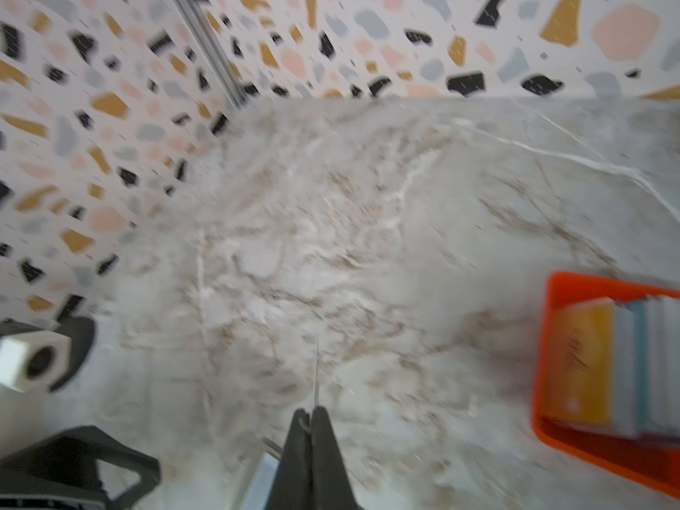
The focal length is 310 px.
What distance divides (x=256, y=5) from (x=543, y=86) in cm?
49.7

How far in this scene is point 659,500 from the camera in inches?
9.12

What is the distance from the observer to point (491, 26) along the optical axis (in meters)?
0.432

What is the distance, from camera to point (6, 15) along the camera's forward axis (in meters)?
0.406

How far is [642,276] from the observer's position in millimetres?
304

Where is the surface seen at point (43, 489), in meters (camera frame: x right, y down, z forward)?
(-0.163, 0.121, 0.154)

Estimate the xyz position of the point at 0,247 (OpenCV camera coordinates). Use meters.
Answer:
(-0.568, -0.012, 0.457)

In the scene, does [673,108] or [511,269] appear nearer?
[511,269]

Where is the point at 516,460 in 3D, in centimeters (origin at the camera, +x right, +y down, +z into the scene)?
(13.8, 15.2, 25.9)

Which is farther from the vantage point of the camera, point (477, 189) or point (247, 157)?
point (247, 157)

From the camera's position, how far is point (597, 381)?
23.7 cm

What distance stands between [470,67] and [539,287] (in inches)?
13.28

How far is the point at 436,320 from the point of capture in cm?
33.1

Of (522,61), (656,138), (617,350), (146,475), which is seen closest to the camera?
(146,475)

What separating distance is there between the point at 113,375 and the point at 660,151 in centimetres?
71.8

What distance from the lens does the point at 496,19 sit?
42.2 cm

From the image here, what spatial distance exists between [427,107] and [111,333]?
60.9 centimetres

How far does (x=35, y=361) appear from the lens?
0.607ft

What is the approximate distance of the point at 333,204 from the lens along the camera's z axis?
1.505 ft

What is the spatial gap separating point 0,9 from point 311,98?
19.62 inches

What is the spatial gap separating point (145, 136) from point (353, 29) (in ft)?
1.498

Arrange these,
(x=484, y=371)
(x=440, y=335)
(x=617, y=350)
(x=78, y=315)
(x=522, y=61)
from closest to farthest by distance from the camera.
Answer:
(x=617, y=350) → (x=484, y=371) → (x=440, y=335) → (x=522, y=61) → (x=78, y=315)

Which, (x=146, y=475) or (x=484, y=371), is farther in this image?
(x=484, y=371)
